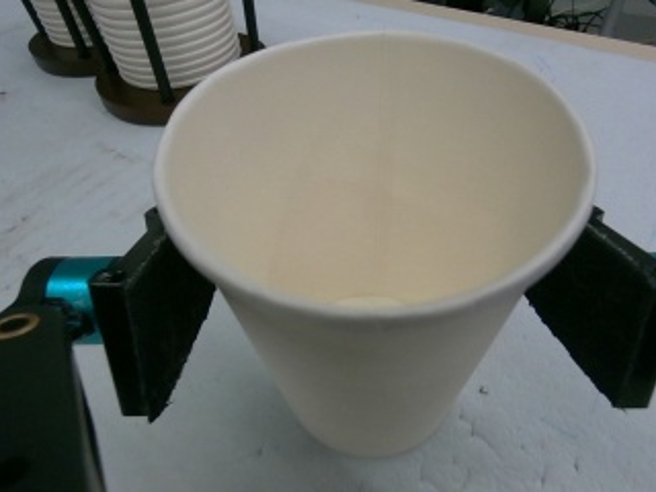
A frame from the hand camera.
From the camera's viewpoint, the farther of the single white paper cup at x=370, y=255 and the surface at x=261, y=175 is the single white paper cup at x=370, y=255.
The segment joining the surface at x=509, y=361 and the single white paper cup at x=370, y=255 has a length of 5.9 cm.
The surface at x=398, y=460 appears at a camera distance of 12.4 cm.
